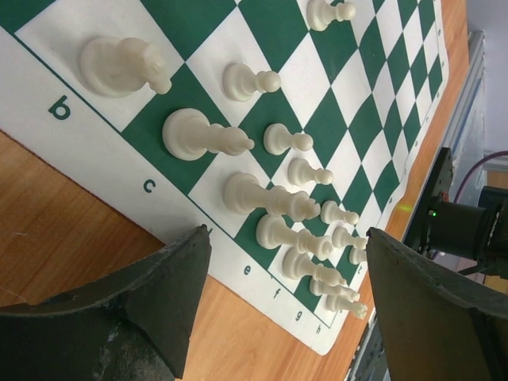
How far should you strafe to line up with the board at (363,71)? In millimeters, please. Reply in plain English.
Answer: The arm's lateral step to align the jaws with the board is 53 millimeters right.
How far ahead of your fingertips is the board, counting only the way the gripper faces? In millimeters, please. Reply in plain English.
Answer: Depth-wise, along the approach, the board lies in front of the fingers by 136 millimeters.
